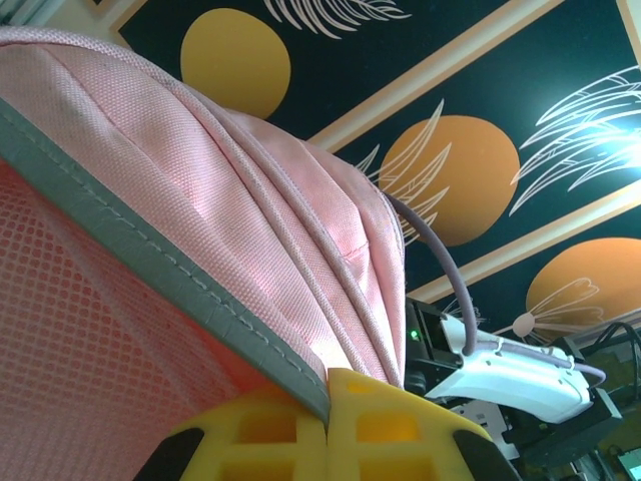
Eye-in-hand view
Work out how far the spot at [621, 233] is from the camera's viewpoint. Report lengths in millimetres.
672mm

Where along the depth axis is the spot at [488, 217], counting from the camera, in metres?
0.686m

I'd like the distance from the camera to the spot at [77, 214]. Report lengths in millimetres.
66mm

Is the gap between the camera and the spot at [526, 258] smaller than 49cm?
No

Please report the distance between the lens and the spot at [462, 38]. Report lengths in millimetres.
568mm

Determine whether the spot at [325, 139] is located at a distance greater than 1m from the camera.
No

